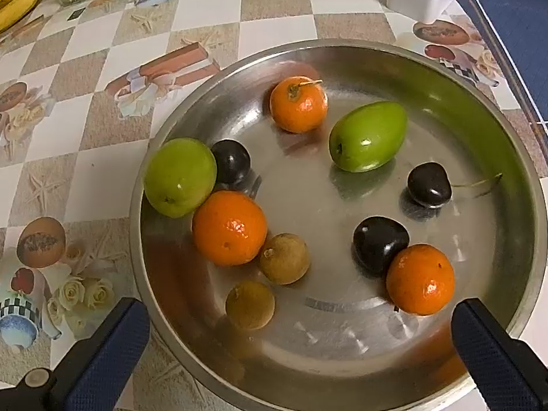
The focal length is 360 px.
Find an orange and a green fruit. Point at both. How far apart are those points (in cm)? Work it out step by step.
Orange: at (229, 225), depth ≈ 17.9 cm
Green fruit: at (369, 135), depth ≈ 19.8 cm
Difference across the image ≈ 9.0 cm
Depth difference = 19.8 - 17.9 = 1.9 cm
Straight-line distance = √(difference across the image² + depth difference²) = √(9.0² + 1.9²) = 9.2 cm
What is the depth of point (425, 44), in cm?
27.5
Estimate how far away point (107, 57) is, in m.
0.296
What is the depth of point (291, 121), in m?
0.222
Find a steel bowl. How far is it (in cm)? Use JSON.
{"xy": [336, 363], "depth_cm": 17.8}
